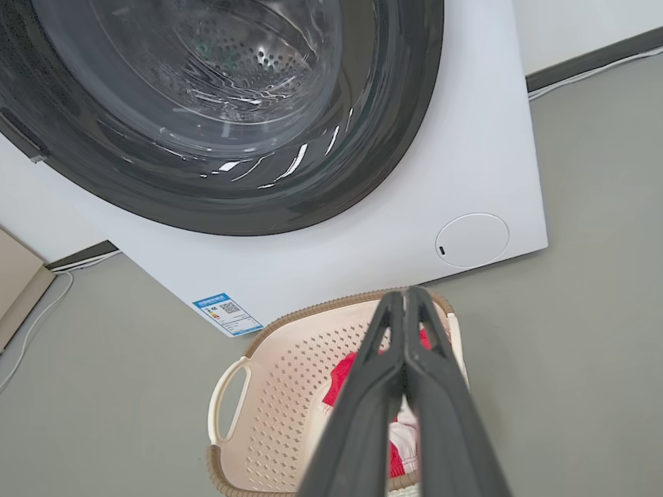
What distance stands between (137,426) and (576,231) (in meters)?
0.90

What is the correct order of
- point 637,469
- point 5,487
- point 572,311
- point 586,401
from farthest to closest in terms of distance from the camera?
point 5,487, point 572,311, point 586,401, point 637,469

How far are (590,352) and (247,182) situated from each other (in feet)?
1.66

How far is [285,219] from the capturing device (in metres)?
0.55

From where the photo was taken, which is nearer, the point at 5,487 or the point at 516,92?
the point at 516,92

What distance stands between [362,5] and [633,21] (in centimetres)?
99.4

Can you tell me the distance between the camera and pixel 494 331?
1.824 feet

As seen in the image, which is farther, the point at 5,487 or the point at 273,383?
the point at 5,487

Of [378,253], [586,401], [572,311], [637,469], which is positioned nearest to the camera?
[637,469]

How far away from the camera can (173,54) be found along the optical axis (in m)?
0.48

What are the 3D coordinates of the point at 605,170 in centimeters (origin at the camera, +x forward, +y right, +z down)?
(67.2, 51.8, -15.1)

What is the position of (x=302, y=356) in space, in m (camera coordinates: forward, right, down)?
(0.580, -0.042, 0.158)

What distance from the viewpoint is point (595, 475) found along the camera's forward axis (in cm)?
36.6

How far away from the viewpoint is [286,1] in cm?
43.2

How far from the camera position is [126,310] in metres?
1.17

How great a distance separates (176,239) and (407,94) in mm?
403

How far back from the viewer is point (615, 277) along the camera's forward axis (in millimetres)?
517

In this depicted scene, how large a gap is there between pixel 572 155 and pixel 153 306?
1091 millimetres

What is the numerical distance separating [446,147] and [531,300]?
27.2 cm

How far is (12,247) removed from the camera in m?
1.49

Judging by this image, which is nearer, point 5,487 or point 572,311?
point 572,311

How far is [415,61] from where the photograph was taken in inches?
16.26

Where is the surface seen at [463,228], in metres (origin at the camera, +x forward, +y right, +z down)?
(0.588, 0.204, -0.032)
